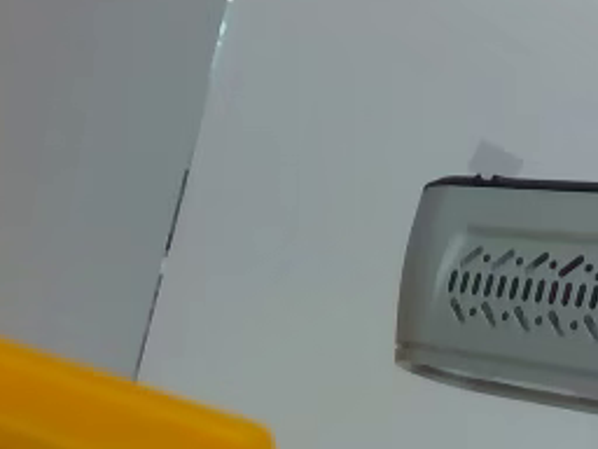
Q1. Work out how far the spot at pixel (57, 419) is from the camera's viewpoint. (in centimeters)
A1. 60.7 cm

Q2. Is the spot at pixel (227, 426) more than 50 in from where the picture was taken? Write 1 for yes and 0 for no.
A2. 0

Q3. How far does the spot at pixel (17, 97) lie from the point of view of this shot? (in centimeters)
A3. 74.2 cm

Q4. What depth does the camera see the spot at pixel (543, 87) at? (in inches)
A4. 35.0 in

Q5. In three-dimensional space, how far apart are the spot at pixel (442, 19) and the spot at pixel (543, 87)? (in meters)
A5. 0.076 m

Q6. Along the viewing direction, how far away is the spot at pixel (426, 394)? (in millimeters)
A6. 903 mm

